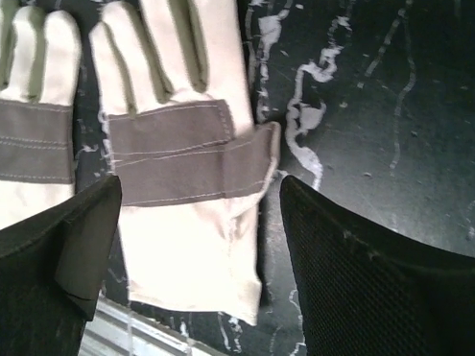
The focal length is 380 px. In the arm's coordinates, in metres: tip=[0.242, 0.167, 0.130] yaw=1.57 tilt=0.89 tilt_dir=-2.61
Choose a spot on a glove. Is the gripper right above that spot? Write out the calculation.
Glove: pixel (194, 165)
Going straight down, the gripper lands at: (267, 156)
Offset right in the image ≈ -0.069 m
Offset up in the image ≈ -0.019 m
Image right, in the arm's axes = (cos(yaw), sin(yaw)) = (cos(1.57), sin(1.57)) = (0.001, 1.000)
Image up, in the arm's axes = (-sin(yaw), cos(yaw)) = (-1.000, 0.001)
Move = offset right · image right + offset up · image up = -0.069 · (0.001, 1.000) + (-0.019) · (-1.000, 0.001) = (0.019, -0.069) m
Goal = tip + move = (0.242, 0.167) + (0.019, -0.069) = (0.261, 0.098) m
Length of the move = √(0.019² + (-0.069)²) = 0.072 m
Lined up (within 0.02 m)? 0.072 ≥ 0.02, so no
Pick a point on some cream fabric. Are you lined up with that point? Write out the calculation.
Cream fabric: pixel (15, 53)
Going straight down, the gripper lands at: (267, 156)
Offset right in the image ≈ -0.258 m
Offset up in the image ≈ 0.068 m
Image right, in the arm's axes = (cos(yaw), sin(yaw)) = (cos(1.57), sin(1.57)) = (0.001, 1.000)
Image up, in the arm's axes = (-sin(yaw), cos(yaw)) = (-1.000, 0.001)
Move = offset right · image right + offset up · image up = -0.258 · (0.001, 1.000) + 0.068 · (-1.000, 0.001) = (-0.068, -0.258) m
Goal = tip + move = (0.242, 0.167) + (-0.068, -0.258) = (0.174, -0.091) m
Length of the move = √((-0.068)² + (-0.258)²) = 0.267 m
Lined up (within 0.02 m)? 0.267 ≥ 0.02, so no
